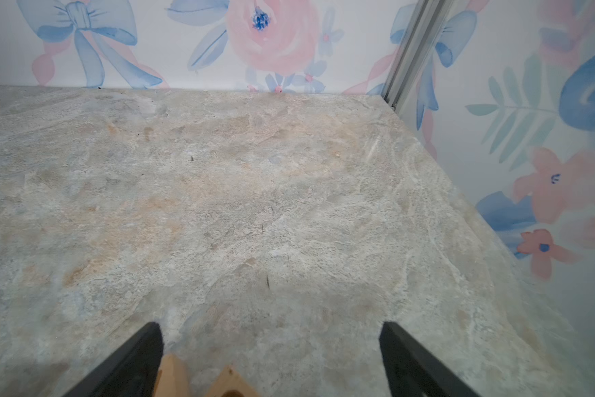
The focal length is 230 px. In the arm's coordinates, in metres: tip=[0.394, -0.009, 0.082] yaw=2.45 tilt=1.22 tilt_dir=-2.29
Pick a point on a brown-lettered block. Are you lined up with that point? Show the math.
Brown-lettered block: at (232, 393)
Going straight down, the gripper lands at: (268, 369)
Gap right in the picture ≈ -0.019 m
Gap up in the picture ≈ -0.015 m
Picture right, in the arm's axes = (cos(yaw), sin(yaw)) = (cos(2.45), sin(2.45)) = (-0.770, 0.638)
Picture up, in the arm's axes = (-sin(yaw), cos(yaw)) = (-0.638, -0.770)
Move = gap right × picture right + gap up × picture up = -0.019 × (-0.770, 0.638) + (-0.015) × (-0.638, -0.770) = (0.024, -0.001) m
Goal = tip + move = (0.394, -0.009) + (0.024, -0.001) = (0.418, -0.010) m
Distance to move = √(0.024² + (-0.001)²) = 0.024 m
Lined up (within 0.02 m)? 0.024 ≥ 0.02, so no
